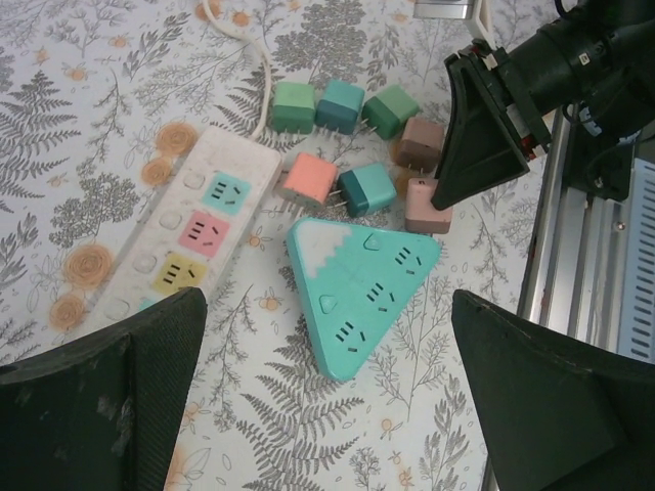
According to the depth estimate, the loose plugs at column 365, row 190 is 37.5 cm from the camera.
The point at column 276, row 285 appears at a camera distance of 36.3 cm.
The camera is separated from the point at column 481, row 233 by 40.3 cm.
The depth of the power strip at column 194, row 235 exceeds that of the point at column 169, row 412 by 22.2 cm.
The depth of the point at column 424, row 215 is 36.6 cm.
